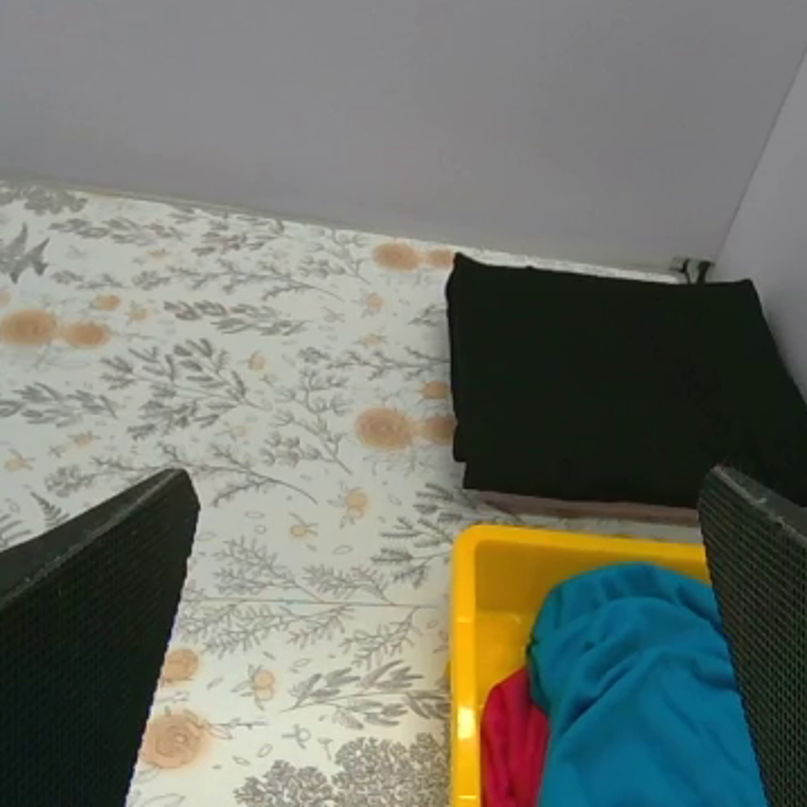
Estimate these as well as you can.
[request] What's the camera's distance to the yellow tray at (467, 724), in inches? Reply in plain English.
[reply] The depth of the yellow tray at (467, 724) is 15.5 in.
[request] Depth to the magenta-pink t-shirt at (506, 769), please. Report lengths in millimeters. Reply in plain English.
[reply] From where the picture was taken, the magenta-pink t-shirt at (506, 769) is about 420 mm away.
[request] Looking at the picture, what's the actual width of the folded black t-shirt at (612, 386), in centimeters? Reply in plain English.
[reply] The estimated width of the folded black t-shirt at (612, 386) is 23.7 cm.
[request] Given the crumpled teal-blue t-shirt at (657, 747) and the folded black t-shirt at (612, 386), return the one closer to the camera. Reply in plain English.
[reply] Looking at the crumpled teal-blue t-shirt at (657, 747) and the folded black t-shirt at (612, 386), the camera sits closer to the crumpled teal-blue t-shirt.
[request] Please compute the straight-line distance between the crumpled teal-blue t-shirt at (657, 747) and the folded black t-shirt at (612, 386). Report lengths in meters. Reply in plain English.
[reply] The vector from the crumpled teal-blue t-shirt at (657, 747) to the folded black t-shirt at (612, 386) has a length of 0.244 m.
